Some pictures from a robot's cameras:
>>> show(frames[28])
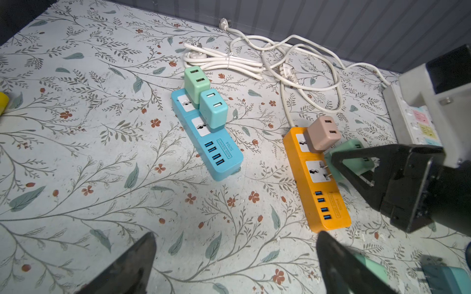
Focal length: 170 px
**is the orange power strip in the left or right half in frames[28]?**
right

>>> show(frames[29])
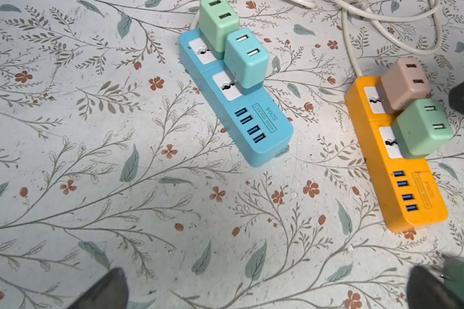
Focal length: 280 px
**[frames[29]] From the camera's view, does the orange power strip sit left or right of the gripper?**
right

